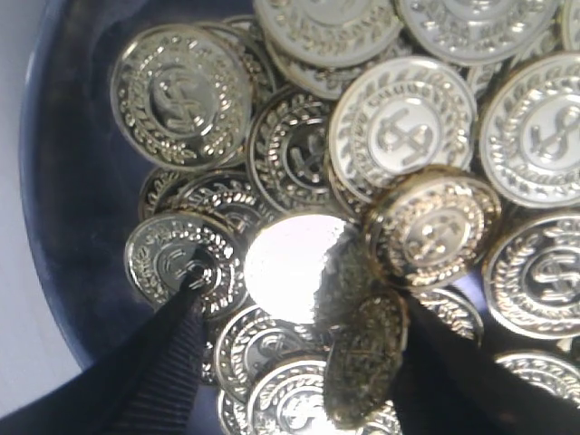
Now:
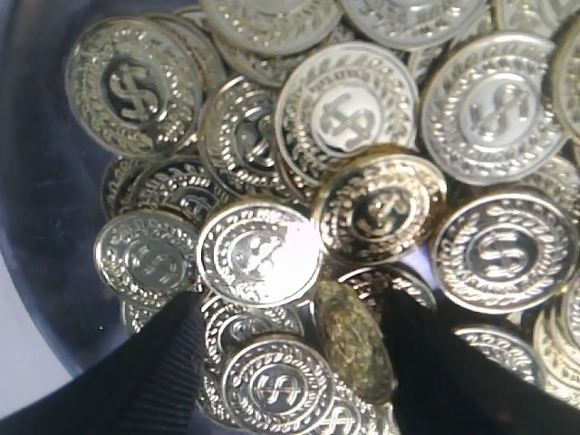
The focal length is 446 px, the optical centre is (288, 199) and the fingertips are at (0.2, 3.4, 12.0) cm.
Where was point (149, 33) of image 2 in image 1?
[201, 41]
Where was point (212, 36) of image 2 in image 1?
[265, 46]
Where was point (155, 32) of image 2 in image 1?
[206, 40]
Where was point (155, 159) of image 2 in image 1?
[199, 171]
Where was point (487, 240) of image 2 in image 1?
[544, 262]
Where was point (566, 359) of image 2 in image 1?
out of view
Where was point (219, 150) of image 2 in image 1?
[268, 165]
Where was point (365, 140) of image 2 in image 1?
[422, 156]
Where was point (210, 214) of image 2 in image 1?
[254, 229]
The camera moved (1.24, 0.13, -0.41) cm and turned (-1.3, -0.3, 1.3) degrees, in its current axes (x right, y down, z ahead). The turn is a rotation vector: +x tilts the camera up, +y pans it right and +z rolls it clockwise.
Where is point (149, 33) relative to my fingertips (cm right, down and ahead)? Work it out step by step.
Same point in image 1: (201, 41)
Lens distortion: small
Corrected for the turn = (201, 41) rotated by (1.3, 0.3, -1.3) degrees = (199, 32)
Parallax in x = 199 - 149 = 50 px
Pixels from centre = 199 - 288 = -89 px
Depth = (focal length × move right - pixels from centre × move ahead) / parallax = (446 × 1.24 - (-89) × (-0.41)) / 50 = (553.04 - 36.49) / 50 = 516.55 / 50 = 10.3 cm
Right of the camera = (x - centre x) × depth / focal length = (149 - 288) × 10.3 / 446 = -3.2 cm
Down from the camera = (y - centre y) × depth / focal length = (33 - 199) × 10.3 / 446 = -3.8 cm
From the fingertips = (right, down, depth) - fingertips = (-3.2, -3.8, 10.3) - (0.2, 3.4, 12.0) = (-3.4, -7.2, -1.7) cm
Between the fingers? no
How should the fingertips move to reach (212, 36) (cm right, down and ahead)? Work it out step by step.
Same point in image 1: (265, 46)
Lens distortion: small
Corrected for the turn = (265, 46) rotated by (1.3, 0.3, -1.3) degrees = (264, 35)
Parallax in x = 264 - 212 = 52 px
Pixels from centre = 264 - 288 = -24 px
Depth = (focal length × move right - pixels from centre × move ahead) / parallax = (446 × 1.24 - (-24) × (-0.41)) / 52 = (553.04 - 9.84) / 52 = 543.2 / 52 = 10.4 cm
Right of the camera = (x - centre x) × depth / focal length = (212 - 288) × 10.4 / 446 = -1.8 cm
Down from the camera = (y - centre y) × depth / focal length = (36 - 199) × 10.4 / 446 = -3.8 cm
From the fingertips = (right, down, depth) - fingertips = (-1.8, -3.8, 10.4) - (0.2, 3.4, 12.0) = (-2.0, -7.2, -1.6) cm
Between the fingers? no
